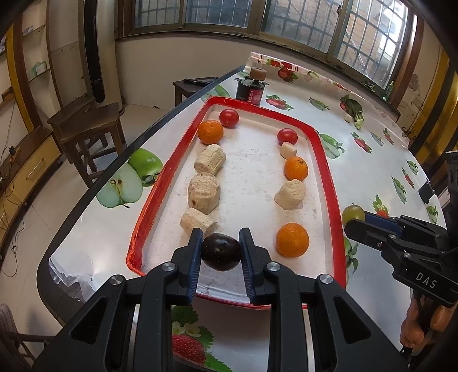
Fingers open to 2 centimeters. Is the red tomato at (x=228, y=116) narrow enough for them? Return JSON.
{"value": false}
Against the orange at (x=293, y=242), is the red tomato at (x=228, y=116) farther from or nearer to the camera? Reply farther or closer. Return JSON.
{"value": "farther"}
To get to the red tomato at (x=228, y=116), does the beige cut chunk at (x=291, y=193) need to travel up or down in the frame? Return JSON.
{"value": "up"}
Relative to the camera, is the red tomato at (x=228, y=116) closer or farther than the beige cut chunk at (x=291, y=193)? Return JSON.
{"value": "farther"}
